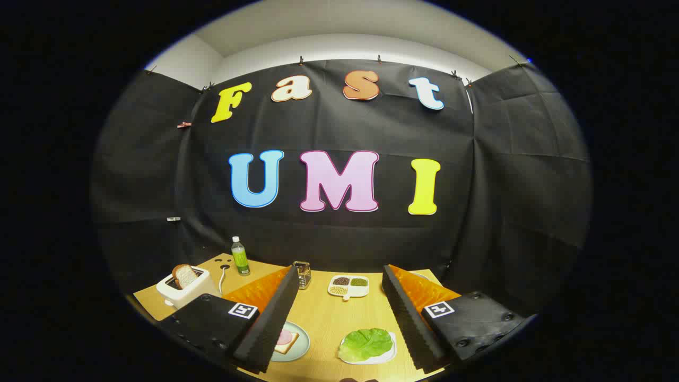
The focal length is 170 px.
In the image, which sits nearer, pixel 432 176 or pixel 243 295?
pixel 243 295

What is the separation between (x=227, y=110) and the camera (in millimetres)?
795

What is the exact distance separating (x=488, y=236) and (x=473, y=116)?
0.854 metres

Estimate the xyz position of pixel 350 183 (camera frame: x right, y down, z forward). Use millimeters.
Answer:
(27, -79, 802)

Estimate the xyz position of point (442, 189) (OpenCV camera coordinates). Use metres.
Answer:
(0.510, -0.054, 0.808)

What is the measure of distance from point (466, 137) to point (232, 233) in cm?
152.4

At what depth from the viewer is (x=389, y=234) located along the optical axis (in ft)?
2.705

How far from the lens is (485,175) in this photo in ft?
2.408

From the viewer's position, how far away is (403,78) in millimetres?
775

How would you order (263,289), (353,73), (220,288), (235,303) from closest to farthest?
(235,303) < (263,289) < (220,288) < (353,73)

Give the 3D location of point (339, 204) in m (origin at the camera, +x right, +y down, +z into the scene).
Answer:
(-0.024, 0.034, 0.812)

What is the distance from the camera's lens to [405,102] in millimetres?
780

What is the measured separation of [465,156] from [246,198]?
1.245m

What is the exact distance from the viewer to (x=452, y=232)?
0.828m

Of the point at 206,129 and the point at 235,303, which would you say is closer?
the point at 235,303

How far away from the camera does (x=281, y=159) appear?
801 millimetres

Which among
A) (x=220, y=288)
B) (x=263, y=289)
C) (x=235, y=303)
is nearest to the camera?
(x=235, y=303)

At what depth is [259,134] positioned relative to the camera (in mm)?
798

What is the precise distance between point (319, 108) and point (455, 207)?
3.102 feet

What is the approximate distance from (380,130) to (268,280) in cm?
85.1

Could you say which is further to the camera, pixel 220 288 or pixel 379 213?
pixel 379 213

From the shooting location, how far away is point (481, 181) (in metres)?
0.750

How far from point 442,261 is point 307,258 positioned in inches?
30.32
